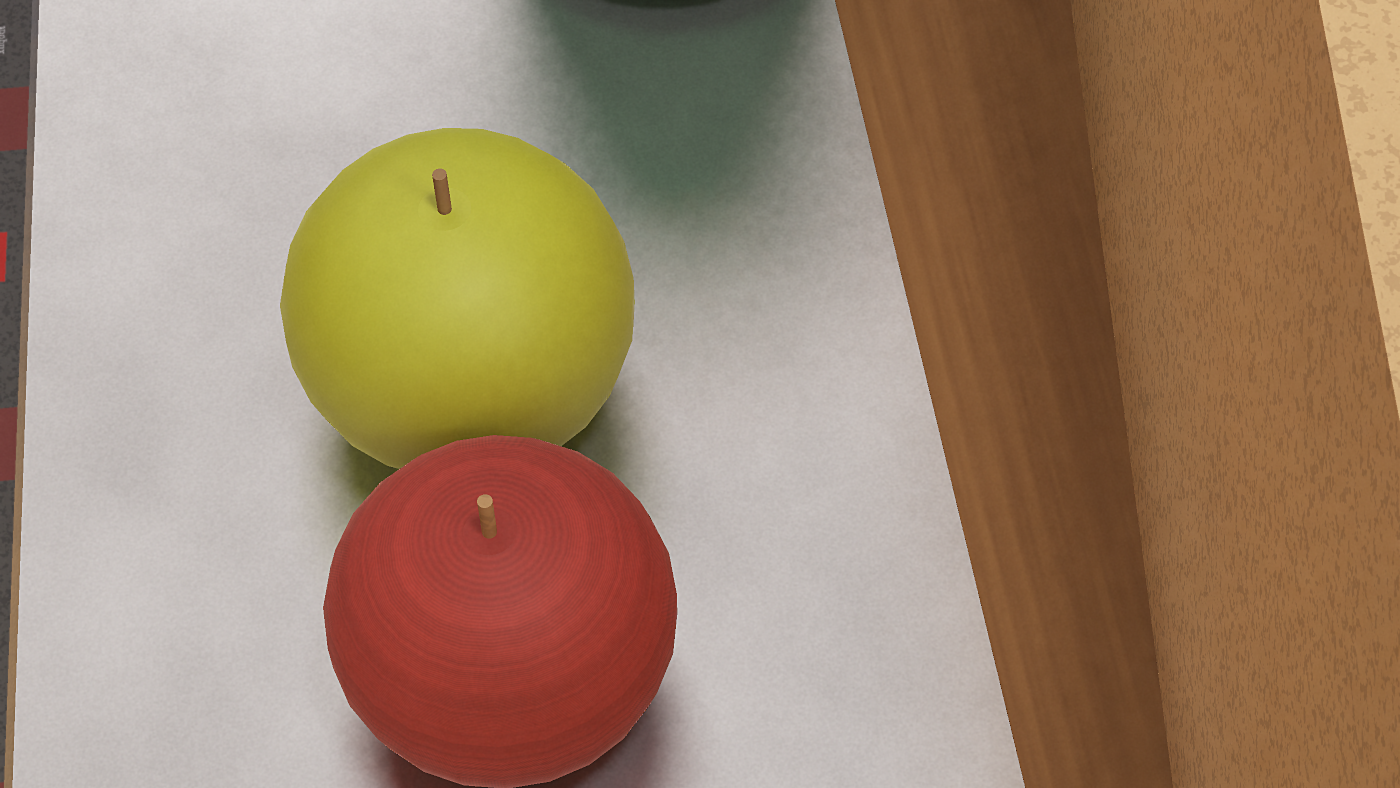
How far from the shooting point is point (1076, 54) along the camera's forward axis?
0.569 m

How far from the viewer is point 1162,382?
481 mm

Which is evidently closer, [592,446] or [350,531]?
[350,531]

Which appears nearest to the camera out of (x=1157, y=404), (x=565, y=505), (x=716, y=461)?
(x=565, y=505)

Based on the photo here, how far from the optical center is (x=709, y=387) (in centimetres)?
52.7

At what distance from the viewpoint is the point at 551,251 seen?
1.568 ft

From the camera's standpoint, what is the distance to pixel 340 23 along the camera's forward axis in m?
0.576

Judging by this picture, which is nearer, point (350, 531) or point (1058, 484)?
point (350, 531)

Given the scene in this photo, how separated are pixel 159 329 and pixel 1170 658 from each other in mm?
205

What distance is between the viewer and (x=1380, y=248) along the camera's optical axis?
0.336 meters

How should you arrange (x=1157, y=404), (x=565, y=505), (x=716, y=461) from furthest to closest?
(x=716, y=461), (x=1157, y=404), (x=565, y=505)

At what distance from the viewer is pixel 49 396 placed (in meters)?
0.528

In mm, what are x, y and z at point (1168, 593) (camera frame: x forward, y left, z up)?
(481, -82, -35)

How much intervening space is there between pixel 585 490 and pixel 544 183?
0.061m

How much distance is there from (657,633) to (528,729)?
2.8 centimetres

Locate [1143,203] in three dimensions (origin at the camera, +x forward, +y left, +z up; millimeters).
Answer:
(495, -80, 34)

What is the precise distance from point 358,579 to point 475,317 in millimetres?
51

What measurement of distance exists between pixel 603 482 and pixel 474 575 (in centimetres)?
3.1

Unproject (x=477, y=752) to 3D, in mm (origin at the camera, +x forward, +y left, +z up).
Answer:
(450, 37, -59)

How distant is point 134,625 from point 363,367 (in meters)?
0.070

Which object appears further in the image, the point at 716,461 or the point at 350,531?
the point at 716,461

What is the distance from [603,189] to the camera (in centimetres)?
55.2

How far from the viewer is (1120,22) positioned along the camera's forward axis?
1.686ft
